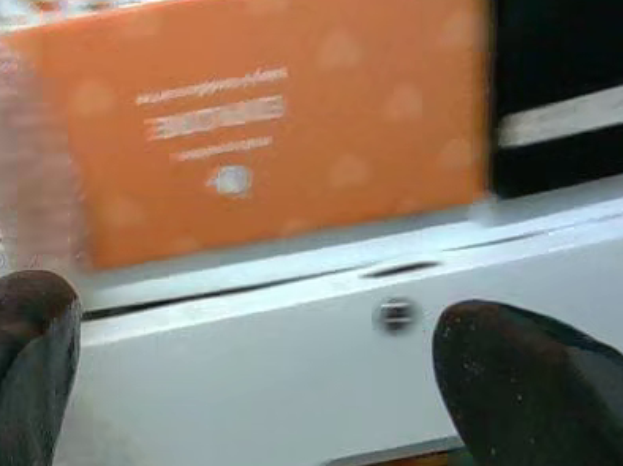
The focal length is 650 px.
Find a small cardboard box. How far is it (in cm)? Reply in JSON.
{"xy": [312, 101], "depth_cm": 32.6}
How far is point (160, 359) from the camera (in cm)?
35.9
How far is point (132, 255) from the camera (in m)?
0.358
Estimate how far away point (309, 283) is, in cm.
36.4
